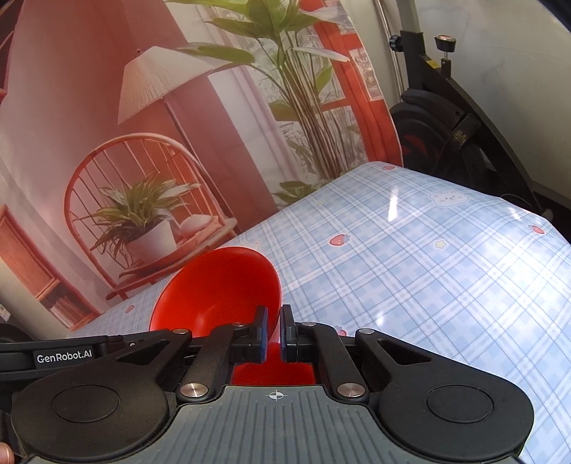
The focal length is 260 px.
Prompt: Order the point at (175, 64) and the point at (169, 174) by distance to the camera: which is closest?
Response: point at (175, 64)

Prompt: Determine whether the point at (163, 363) or the point at (221, 176) is closer to the camera.
Response: point at (163, 363)

Prompt: Say which is nearer to the lens: the point at (395, 221) or the point at (91, 162).
Response: point at (395, 221)

